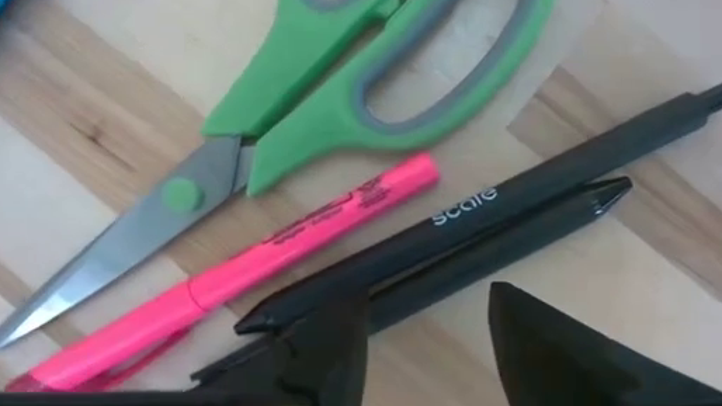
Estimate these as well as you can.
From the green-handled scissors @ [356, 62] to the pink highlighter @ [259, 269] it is 6.0 cm.
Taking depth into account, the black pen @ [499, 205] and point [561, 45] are 4.7 cm apart.
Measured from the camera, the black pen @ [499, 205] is 11.6 cm away.
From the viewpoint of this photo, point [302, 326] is 8.0 cm away.
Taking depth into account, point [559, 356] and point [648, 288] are 6.8 cm apart.
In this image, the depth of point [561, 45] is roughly 12.1 cm.
